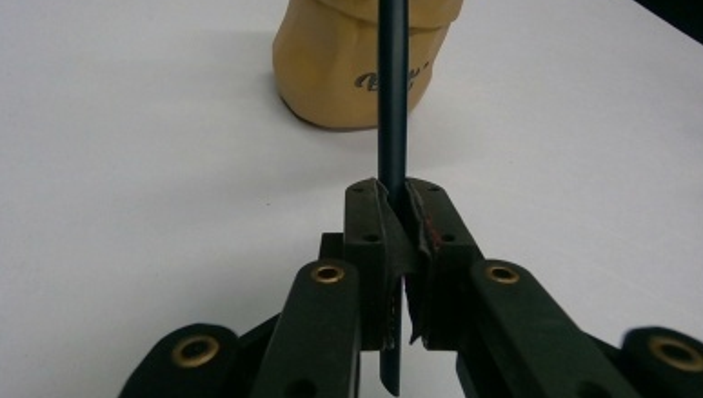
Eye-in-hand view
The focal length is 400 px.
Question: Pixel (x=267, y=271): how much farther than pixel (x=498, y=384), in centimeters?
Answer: 8.0

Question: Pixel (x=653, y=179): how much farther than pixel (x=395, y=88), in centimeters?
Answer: 16.7

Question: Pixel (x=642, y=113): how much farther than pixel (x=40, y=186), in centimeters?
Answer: 17.0

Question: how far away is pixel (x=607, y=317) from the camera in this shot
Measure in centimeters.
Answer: 16.9

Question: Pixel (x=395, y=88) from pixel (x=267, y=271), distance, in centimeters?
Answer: 8.6

